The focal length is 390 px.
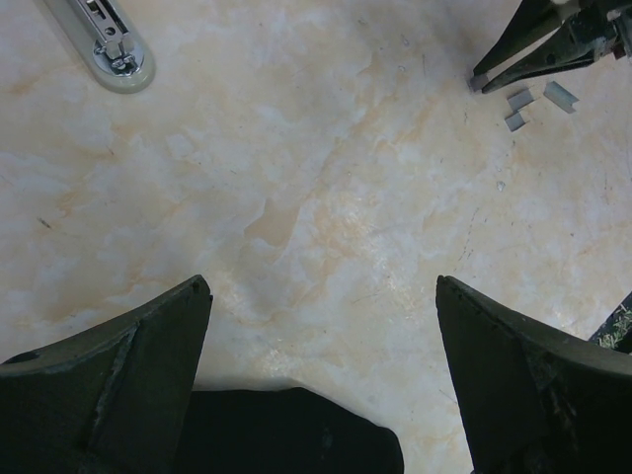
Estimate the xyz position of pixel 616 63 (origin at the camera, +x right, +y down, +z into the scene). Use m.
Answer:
(0.306, -0.180, 0.395)

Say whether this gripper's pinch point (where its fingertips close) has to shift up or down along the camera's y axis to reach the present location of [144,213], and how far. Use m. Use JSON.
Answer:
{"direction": "up", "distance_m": 0.034}

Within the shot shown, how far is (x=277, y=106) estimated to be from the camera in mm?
273

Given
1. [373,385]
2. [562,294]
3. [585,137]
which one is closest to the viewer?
[373,385]

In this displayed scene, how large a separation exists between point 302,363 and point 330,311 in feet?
0.131

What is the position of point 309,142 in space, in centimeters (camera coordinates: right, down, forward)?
(-0.8, -6.9, 27.8)

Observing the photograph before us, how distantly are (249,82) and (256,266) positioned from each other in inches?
5.04

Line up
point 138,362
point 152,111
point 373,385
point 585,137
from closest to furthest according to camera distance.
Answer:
1. point 138,362
2. point 152,111
3. point 373,385
4. point 585,137

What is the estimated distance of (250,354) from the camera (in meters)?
0.251

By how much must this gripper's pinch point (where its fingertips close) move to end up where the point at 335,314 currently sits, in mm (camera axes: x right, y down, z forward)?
(9, 35, 123)

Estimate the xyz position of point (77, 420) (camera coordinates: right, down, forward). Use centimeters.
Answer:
(-4.5, 3.4, 7.1)

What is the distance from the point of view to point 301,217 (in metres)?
0.271

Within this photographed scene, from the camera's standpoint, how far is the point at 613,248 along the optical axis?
0.367 meters

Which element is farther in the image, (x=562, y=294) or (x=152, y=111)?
(x=562, y=294)

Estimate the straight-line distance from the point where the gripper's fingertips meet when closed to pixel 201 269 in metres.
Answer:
0.124

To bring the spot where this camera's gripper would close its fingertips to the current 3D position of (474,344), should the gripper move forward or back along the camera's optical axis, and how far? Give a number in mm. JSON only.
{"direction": "back", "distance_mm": 40}

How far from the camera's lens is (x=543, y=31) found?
26.1 cm

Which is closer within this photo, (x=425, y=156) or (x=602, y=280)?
(x=425, y=156)

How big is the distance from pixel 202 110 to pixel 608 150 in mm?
385

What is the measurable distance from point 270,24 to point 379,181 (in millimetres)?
139

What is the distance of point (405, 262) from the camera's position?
11.57 inches

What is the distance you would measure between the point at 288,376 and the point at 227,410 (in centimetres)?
4.6

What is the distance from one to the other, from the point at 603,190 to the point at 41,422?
1.481 ft

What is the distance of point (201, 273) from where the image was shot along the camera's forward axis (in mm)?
247

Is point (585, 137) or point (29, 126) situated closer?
point (29, 126)

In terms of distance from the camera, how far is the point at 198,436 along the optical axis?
22.1cm

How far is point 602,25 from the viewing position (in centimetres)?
20.6
